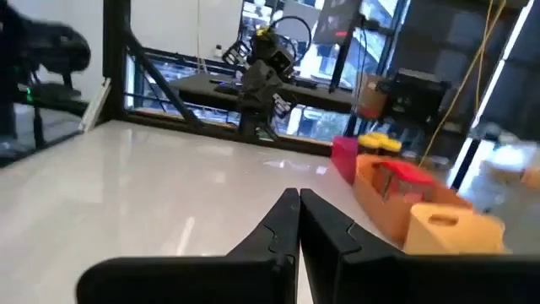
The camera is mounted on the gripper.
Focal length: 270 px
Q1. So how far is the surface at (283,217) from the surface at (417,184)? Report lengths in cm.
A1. Approx. 48.8 cm

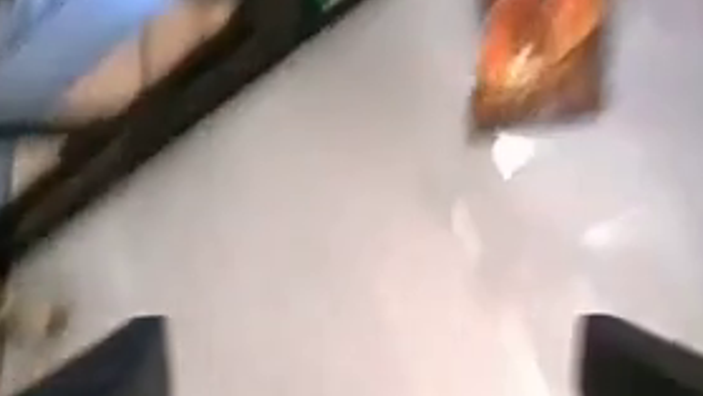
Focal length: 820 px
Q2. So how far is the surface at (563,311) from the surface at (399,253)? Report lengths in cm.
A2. Approx. 11.0 cm

